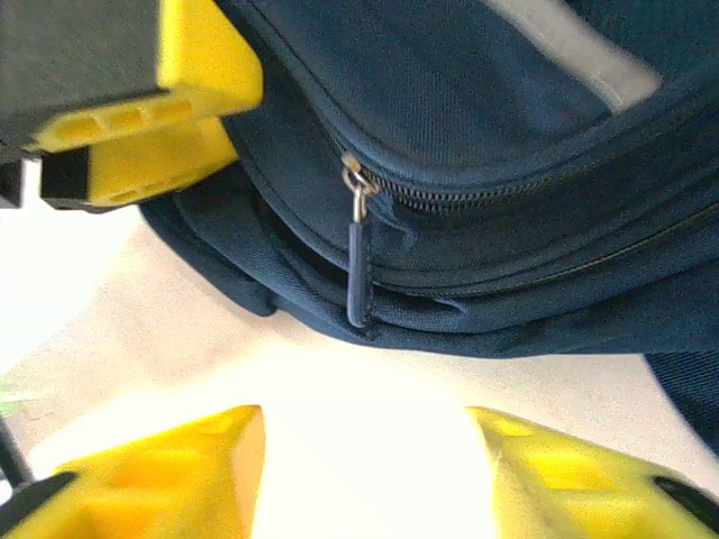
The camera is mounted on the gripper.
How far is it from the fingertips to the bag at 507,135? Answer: 7.6 centimetres.
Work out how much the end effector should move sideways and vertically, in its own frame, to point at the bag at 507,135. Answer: Right: 3.5 centimetres; up: 5.3 centimetres.
